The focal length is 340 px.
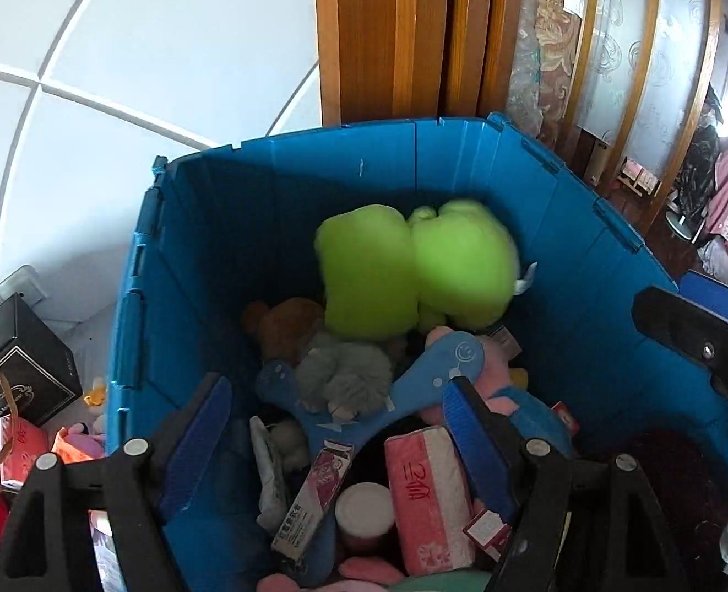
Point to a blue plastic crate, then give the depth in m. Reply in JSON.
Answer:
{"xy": [236, 225], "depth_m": 0.352}

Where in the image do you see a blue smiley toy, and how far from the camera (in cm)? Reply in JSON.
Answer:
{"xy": [440, 363], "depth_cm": 27.7}

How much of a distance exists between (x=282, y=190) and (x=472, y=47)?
1.659ft

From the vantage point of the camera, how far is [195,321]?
0.244 meters

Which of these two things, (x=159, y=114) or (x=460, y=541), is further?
(x=159, y=114)

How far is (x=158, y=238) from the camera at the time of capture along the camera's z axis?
209mm

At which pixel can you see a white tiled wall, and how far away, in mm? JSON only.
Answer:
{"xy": [115, 54], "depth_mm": 276}

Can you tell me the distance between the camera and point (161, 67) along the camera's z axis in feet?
1.108

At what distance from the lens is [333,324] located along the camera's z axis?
12.43 inches

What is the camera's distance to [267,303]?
434 millimetres

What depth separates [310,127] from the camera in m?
0.579

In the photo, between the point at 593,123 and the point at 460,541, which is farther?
the point at 593,123

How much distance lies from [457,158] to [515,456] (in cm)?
38.7

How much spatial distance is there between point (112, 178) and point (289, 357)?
15.51 inches

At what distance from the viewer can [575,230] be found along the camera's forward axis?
0.280 metres

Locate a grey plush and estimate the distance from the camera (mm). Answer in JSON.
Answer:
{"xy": [346, 374], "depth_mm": 281}

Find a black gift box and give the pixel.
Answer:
(10, 371)

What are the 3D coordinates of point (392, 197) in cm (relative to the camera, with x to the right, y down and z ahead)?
(3.6, -11.9, 39.8)

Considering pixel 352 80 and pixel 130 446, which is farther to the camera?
pixel 352 80

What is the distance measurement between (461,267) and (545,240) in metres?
0.119

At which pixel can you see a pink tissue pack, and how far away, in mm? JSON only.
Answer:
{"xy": [426, 506], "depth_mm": 204}

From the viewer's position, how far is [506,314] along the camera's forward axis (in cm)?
40.2

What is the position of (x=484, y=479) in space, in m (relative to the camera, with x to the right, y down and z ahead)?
(0.036, 0.053, 0.083)
